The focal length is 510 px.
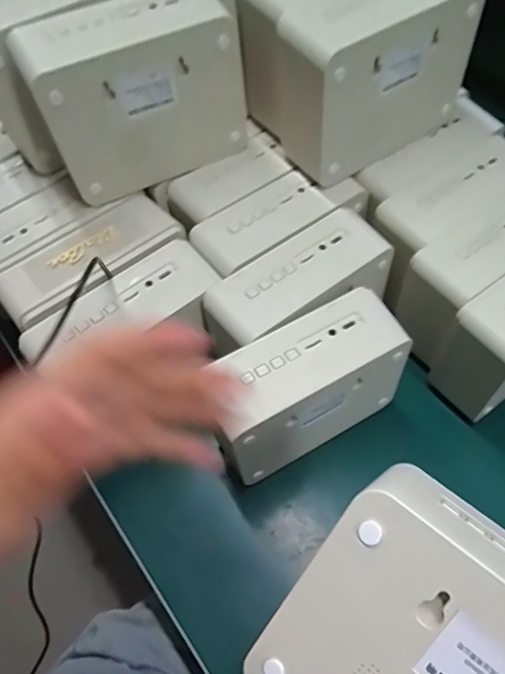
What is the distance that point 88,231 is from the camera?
40.7 centimetres

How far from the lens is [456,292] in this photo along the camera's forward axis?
34.4 centimetres

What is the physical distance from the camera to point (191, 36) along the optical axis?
0.353 m

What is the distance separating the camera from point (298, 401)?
1.019ft

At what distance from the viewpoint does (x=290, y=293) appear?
1.164 ft

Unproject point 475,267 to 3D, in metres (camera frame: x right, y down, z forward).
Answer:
(0.157, -0.048, 0.352)

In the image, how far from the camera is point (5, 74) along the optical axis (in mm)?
379

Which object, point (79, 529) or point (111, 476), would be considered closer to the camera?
point (111, 476)

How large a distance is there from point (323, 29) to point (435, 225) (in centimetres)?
14.6

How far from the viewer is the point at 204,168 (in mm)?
429

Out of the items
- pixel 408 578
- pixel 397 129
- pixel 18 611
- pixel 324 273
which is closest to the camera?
pixel 408 578

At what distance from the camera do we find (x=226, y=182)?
424mm

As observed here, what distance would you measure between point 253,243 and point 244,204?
0.041 meters

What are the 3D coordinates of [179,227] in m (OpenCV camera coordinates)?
(-0.054, -0.082, 0.409)

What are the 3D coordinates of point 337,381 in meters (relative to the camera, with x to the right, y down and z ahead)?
(0.054, 0.028, 0.317)

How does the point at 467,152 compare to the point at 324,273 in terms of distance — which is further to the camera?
the point at 467,152

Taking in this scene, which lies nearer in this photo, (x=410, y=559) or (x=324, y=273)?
(x=410, y=559)

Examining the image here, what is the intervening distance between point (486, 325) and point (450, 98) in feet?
0.650

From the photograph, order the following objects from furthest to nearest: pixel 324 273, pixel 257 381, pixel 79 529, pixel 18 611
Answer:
pixel 79 529 → pixel 18 611 → pixel 324 273 → pixel 257 381

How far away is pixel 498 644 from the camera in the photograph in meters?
0.148

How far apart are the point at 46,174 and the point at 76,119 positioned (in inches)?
3.67

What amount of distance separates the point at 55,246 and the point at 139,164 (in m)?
0.087

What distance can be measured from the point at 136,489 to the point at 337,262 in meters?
0.225
